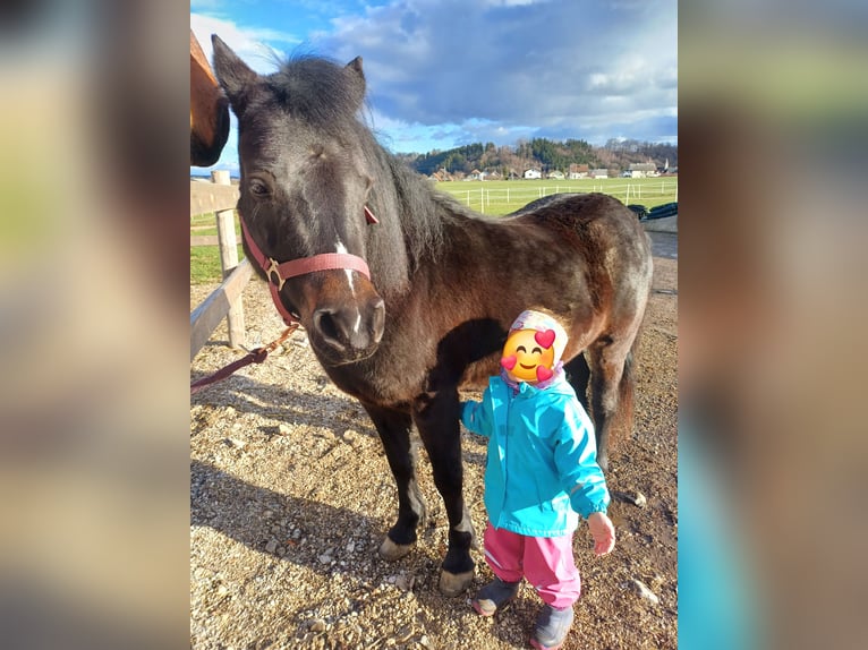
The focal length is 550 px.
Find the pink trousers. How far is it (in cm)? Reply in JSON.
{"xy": [535, 564], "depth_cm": 118.5}
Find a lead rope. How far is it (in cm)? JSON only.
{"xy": [243, 361], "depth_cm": 137.2}
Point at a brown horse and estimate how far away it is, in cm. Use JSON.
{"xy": [420, 276], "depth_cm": 126.5}
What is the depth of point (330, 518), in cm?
158.4
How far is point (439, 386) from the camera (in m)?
1.253
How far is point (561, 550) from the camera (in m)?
1.166
